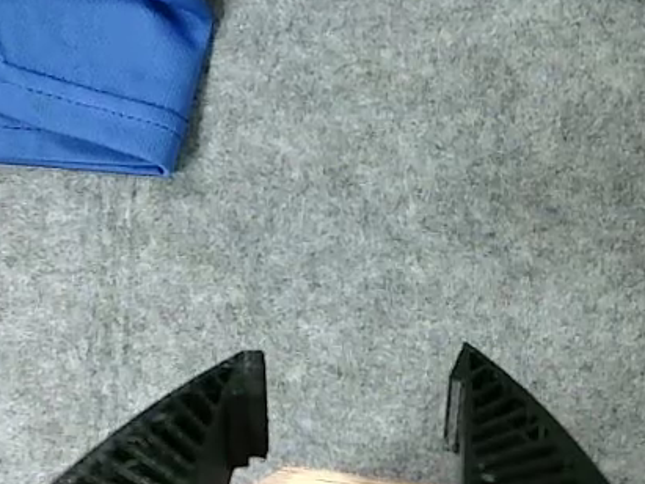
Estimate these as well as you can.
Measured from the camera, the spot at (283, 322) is 23.3 centimeters away.
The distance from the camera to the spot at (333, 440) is 23.5 centimeters.
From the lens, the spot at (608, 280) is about 22.6 centimeters away.
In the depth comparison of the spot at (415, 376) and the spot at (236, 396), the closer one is the spot at (236, 396).
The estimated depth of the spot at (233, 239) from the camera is 23.2 centimeters.
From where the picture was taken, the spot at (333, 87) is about 22.6 centimeters away.
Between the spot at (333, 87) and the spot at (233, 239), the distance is 5.8 centimeters.
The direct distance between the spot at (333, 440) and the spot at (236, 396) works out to 12.6 centimeters.
